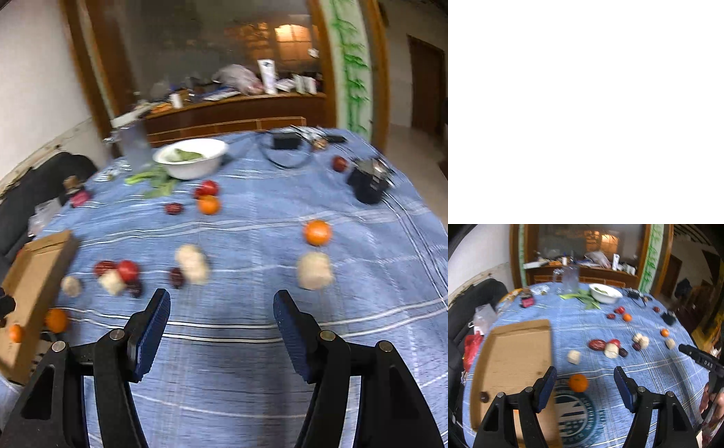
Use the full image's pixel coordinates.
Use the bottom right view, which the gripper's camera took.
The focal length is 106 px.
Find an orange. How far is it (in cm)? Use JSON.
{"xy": [578, 382], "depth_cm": 17.6}
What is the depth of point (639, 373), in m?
0.225
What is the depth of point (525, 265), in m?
0.800
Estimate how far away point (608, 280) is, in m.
0.864
